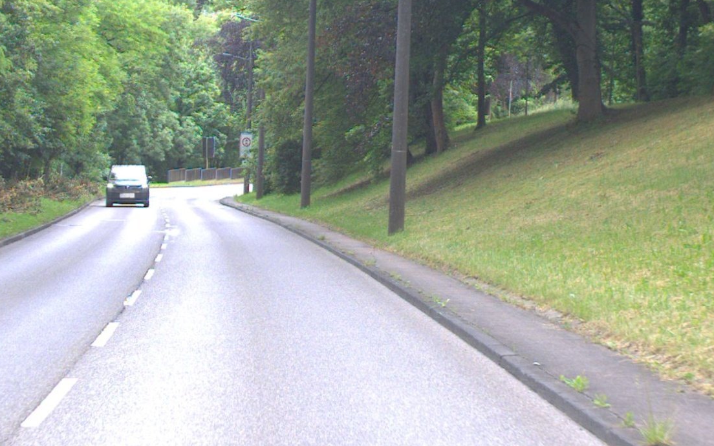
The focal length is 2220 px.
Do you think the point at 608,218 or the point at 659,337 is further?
the point at 608,218

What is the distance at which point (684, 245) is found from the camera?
2684cm

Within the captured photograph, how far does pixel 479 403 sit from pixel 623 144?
39121 millimetres

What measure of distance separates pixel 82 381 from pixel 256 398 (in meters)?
1.70

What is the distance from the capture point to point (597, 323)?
838 inches

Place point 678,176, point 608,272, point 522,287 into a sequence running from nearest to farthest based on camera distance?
point 608,272 → point 522,287 → point 678,176

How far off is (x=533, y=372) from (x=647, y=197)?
820 inches

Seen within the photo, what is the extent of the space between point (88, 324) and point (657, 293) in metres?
5.69

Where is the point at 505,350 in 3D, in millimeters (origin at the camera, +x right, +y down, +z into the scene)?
(1216, 1031, 18165)

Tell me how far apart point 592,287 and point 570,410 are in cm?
947

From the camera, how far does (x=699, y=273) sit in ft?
73.1

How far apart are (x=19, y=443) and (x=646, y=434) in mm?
3497

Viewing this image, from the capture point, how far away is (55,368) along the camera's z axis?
56.6 ft

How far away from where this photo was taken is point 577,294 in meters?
23.6

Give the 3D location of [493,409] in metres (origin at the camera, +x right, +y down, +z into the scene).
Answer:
(0.88, 1.20, 14.37)

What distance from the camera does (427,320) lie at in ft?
75.3

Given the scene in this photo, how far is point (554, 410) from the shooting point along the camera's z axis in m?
14.3

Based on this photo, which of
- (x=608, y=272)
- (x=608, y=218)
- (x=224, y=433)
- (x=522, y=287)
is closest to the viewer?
(x=224, y=433)

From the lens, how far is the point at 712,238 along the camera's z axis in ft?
87.5

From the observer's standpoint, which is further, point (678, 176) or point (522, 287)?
point (678, 176)

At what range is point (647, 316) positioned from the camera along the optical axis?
20.1m

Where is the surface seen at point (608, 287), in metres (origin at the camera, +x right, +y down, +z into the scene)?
(2.61, 0.66, 23.05)
